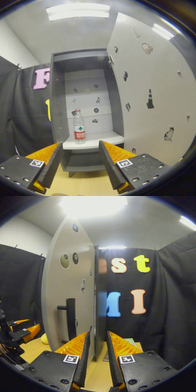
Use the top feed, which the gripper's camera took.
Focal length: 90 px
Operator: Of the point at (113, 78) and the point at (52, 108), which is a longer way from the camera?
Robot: The point at (113, 78) is deeper.
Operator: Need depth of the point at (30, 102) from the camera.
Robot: I'd estimate 80.5 centimeters.
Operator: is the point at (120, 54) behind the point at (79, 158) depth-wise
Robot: no
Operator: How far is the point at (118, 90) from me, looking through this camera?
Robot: Roughly 50.6 centimeters.
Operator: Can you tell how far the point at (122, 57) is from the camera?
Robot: About 34.3 centimeters.
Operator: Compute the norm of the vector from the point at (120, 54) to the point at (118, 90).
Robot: Around 23.3 centimeters, point to point.
